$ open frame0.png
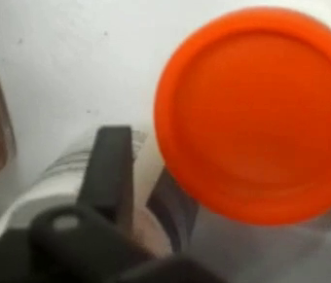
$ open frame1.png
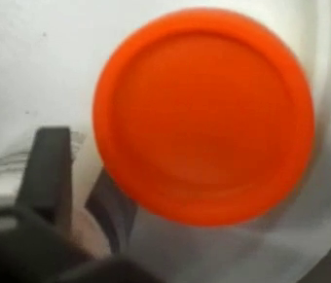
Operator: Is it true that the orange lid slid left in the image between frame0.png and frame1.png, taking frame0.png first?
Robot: Yes.
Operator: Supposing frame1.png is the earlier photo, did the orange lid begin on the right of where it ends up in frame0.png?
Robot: No.
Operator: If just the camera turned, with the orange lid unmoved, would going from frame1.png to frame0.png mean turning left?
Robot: Yes.
